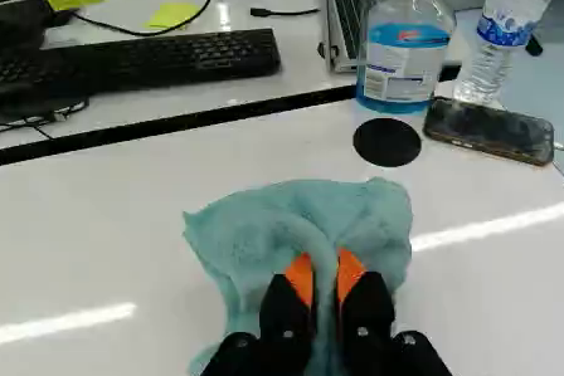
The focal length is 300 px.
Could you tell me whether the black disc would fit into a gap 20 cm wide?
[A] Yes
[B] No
[A]
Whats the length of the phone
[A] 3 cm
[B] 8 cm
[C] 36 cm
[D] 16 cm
[D]
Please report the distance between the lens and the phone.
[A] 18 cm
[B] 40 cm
[B]
